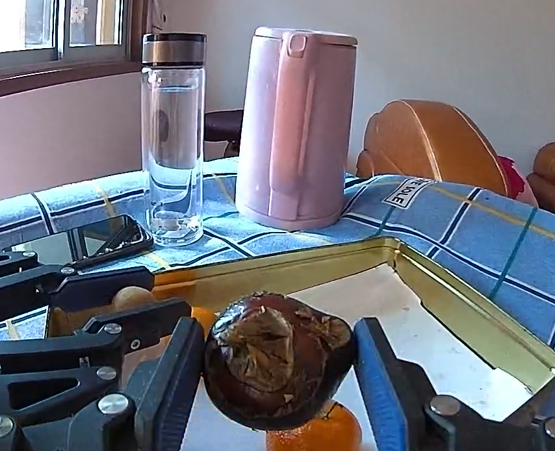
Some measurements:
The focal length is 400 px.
Could you tell me how far apart the spot at pixel [54, 49] and the spot at pixel [552, 9] really are?
~290 cm

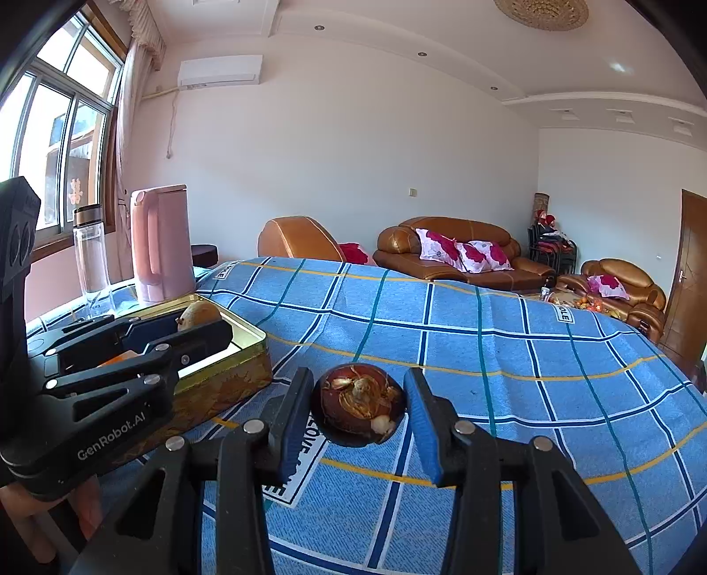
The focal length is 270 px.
Could you tell me how far apart the dark brown-red round fruit at [358, 405] and the spot at pixel [314, 233] really are?
~140 cm

